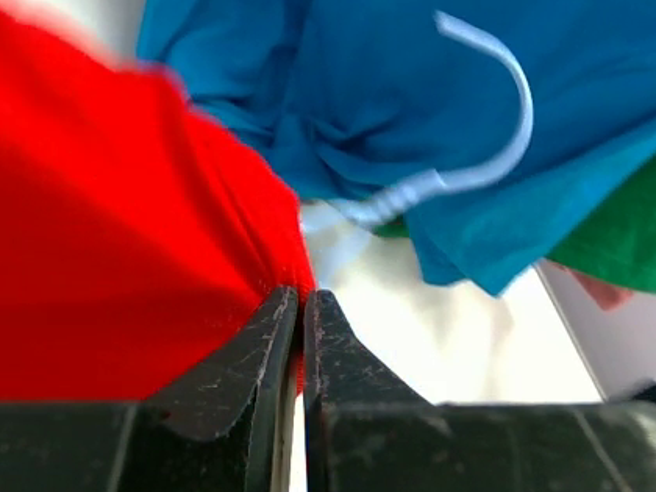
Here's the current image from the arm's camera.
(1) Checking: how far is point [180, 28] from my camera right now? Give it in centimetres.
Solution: 47.5 cm
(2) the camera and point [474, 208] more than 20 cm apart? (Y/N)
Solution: Y
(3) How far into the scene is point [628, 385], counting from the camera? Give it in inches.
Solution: 29.4 in
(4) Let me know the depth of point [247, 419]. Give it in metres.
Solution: 0.072 m
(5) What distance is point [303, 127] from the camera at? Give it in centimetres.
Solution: 50.0 cm
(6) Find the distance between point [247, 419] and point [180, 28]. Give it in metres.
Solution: 0.458 m
